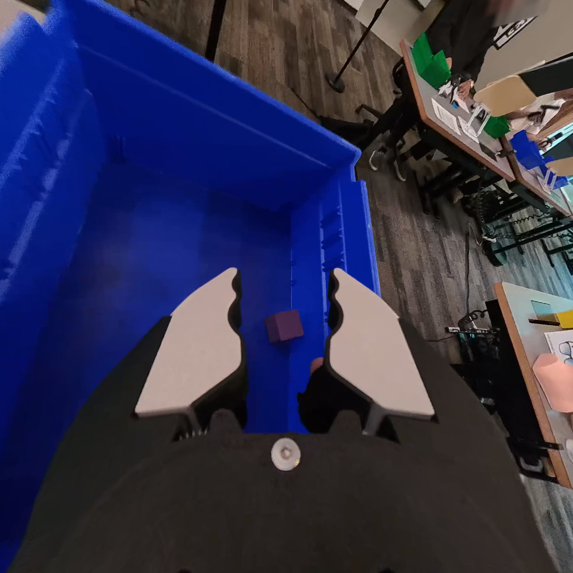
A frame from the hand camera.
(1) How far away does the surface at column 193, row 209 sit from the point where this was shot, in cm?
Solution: 23.3 centimeters
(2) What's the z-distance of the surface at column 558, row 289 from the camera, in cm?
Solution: 404.4 centimeters
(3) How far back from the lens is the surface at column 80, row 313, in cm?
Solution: 16.7 centimeters
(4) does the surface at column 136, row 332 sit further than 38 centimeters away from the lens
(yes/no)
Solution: No
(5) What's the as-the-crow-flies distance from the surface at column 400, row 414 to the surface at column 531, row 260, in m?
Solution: 5.386 meters
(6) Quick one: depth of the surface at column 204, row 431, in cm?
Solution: 6.7 centimeters
